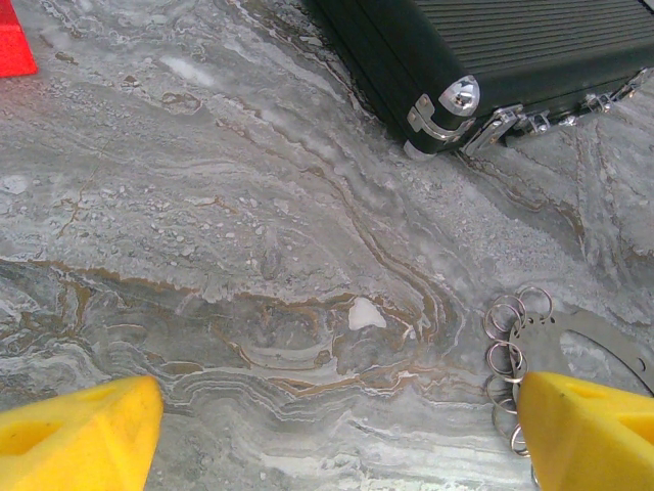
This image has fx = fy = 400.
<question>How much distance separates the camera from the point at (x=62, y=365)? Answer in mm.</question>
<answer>161</answer>
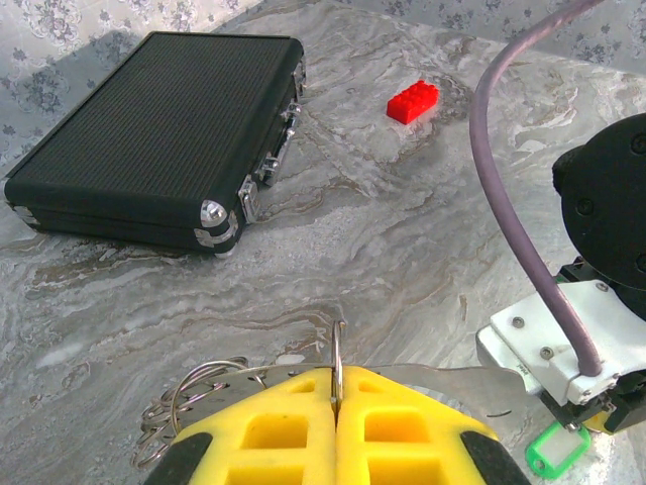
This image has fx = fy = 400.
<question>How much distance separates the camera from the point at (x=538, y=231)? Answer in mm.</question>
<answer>372</answer>
